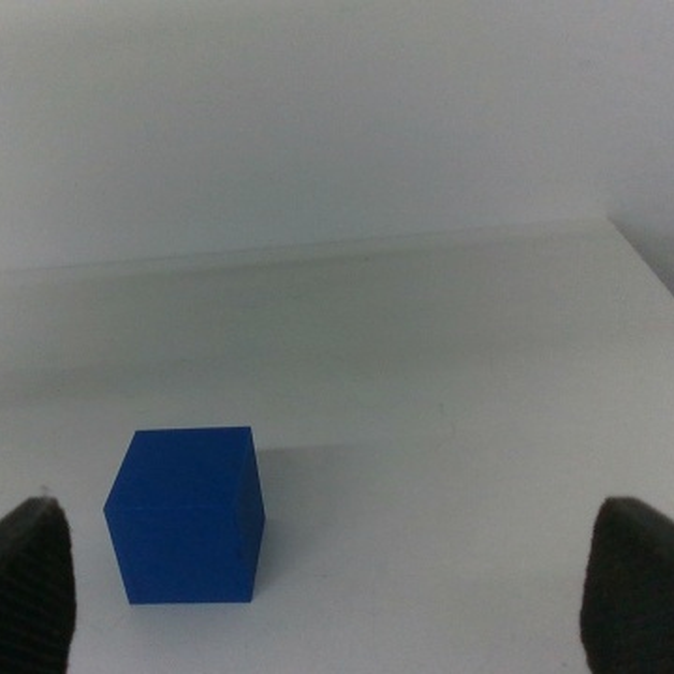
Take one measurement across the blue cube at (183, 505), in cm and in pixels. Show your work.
Physical size ≈ 6.8 cm
Edge pixels: (181, 430), (187, 604)
Apparent size = sqrt((187 - 181)^2 + (604 - 430)^2) = 174 px
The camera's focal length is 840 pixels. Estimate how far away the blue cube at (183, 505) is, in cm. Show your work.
Distance from the camera = focal length * physical size / apparent size = 840 * 6.8 / 174 = 32.8 cm
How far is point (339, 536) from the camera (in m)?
0.361
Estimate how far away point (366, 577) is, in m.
0.338
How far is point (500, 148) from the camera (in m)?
0.602
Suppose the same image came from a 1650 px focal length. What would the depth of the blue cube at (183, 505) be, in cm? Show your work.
Distance from the camera = focal length * physical size / apparent size = 1650 * 6.8 / 174 = 64.5 cm
